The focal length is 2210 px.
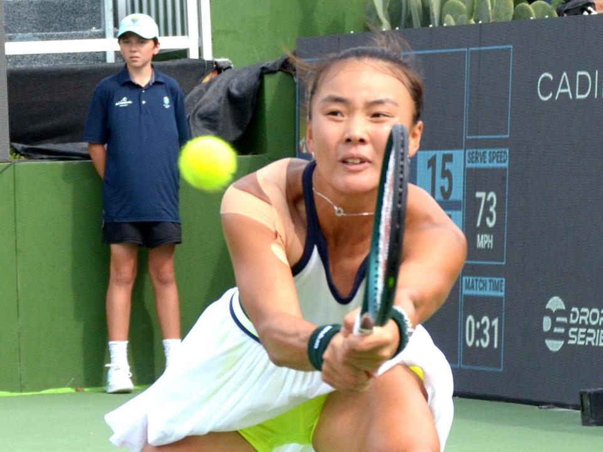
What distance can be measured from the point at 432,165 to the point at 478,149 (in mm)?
385

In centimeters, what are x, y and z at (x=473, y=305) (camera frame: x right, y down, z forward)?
(84, 39, 1082)

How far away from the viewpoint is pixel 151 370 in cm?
1207

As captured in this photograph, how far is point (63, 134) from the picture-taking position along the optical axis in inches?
512

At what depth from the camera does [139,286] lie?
1201 centimetres

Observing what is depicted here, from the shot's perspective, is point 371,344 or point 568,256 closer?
point 371,344

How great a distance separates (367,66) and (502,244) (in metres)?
5.83

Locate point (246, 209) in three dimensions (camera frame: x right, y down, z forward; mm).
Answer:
(-125, -37, 4970)

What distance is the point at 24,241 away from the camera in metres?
11.6

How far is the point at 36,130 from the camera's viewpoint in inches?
507

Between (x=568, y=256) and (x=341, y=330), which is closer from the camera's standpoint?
(x=341, y=330)

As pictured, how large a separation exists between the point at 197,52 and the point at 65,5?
3.33ft

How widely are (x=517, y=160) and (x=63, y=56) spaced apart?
5131 millimetres

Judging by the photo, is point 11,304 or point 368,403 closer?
point 368,403

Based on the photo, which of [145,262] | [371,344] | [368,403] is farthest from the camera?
[145,262]

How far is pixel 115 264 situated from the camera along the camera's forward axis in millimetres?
11495

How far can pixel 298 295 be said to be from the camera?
5.18 meters

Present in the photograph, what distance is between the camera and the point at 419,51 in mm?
11190

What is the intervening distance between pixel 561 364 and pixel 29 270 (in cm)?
304

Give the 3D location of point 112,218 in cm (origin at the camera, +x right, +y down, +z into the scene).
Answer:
(-98, -4, 1142)

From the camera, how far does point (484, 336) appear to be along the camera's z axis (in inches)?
424

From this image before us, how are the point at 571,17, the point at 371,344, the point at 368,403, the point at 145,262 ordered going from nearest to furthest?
the point at 371,344 → the point at 368,403 → the point at 571,17 → the point at 145,262

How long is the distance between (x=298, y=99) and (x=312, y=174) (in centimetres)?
739
